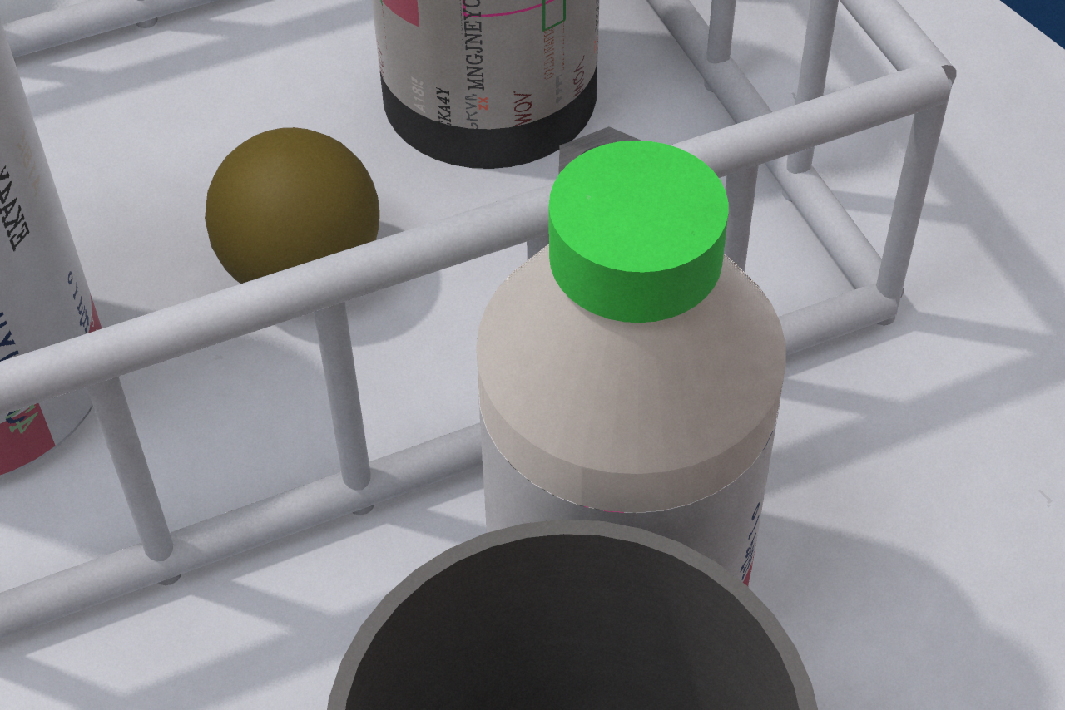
Please estimate how far the ball located at x=288, y=203 lies from the bottle located at x=632, y=362. Roughly is fine. Tell me briefly. -> The distance is about 0.14 meters.
Which is farther away in this picture, the surface at x=130, y=581 or the bottle located at x=632, y=362? Tell me briefly. -> The surface at x=130, y=581 is the farther one.
Please tell me the depth of the surface at x=633, y=401 as seen from the camera. Roughly is fine. Tell me briefly. -> Close to 0.30 meters.
Depth reading at the ball located at x=288, y=203? Roughly is fine. Tell me briefly. -> Estimated at 0.41 meters.
From the surface at x=130, y=581, how far is the surface at x=431, y=603? Roughly is fine. Tell me briefly. -> Just about 0.10 meters.
